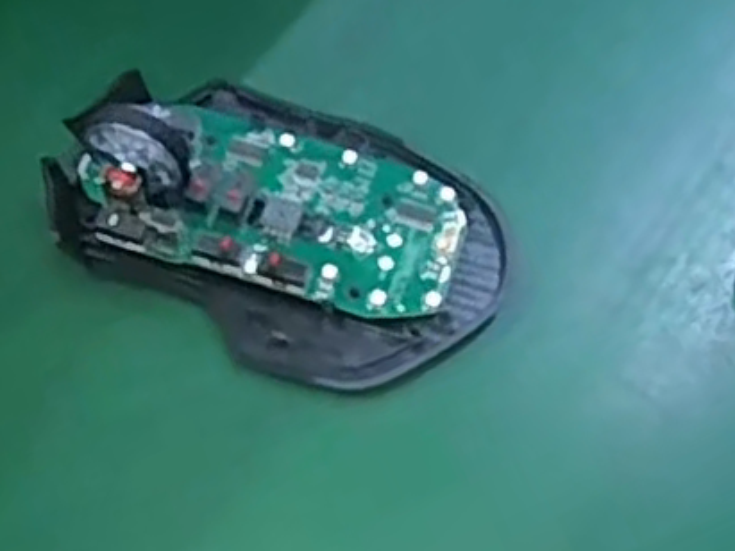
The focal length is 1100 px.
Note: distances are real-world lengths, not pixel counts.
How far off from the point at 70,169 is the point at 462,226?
0.102m

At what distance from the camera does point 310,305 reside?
0.886ft

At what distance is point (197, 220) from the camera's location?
0.273 meters

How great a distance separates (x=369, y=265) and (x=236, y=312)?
3.5 cm

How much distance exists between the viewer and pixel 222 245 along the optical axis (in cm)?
26.6

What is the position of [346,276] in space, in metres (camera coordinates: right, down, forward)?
(-0.006, 0.000, 0.272)

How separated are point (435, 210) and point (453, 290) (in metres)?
0.022

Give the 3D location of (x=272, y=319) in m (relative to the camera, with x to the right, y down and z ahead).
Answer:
(-0.024, 0.011, 0.269)

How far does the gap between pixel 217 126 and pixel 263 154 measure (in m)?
0.016

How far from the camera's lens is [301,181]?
11.24 inches

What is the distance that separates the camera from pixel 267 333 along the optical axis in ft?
0.881

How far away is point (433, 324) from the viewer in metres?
0.272

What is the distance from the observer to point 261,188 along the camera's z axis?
0.283 metres

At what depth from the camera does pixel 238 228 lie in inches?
10.83

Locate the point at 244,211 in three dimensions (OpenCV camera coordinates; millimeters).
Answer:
(-32, -16, 277)

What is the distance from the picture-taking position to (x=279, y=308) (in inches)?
10.61
